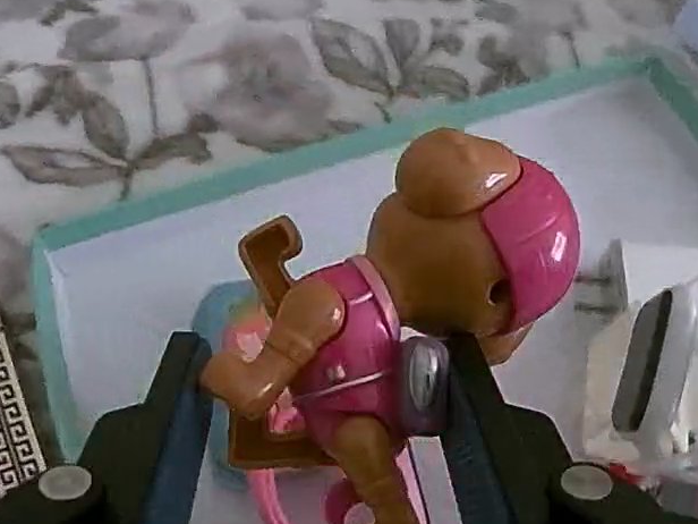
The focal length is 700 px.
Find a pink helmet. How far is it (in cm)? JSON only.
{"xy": [530, 221], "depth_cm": 11.9}
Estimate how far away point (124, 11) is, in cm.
35.7
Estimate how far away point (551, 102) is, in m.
0.308
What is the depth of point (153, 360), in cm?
24.5
